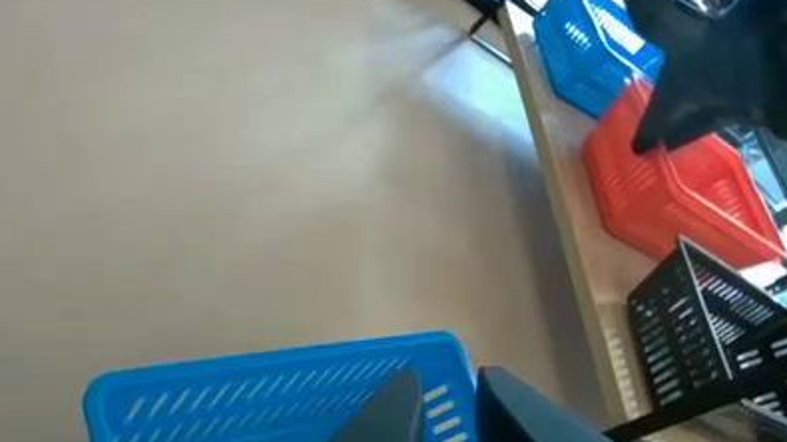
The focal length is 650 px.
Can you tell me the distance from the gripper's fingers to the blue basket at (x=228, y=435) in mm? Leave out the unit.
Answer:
157
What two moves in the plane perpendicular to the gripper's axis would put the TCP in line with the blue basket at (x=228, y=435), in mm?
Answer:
left 78, then down 77
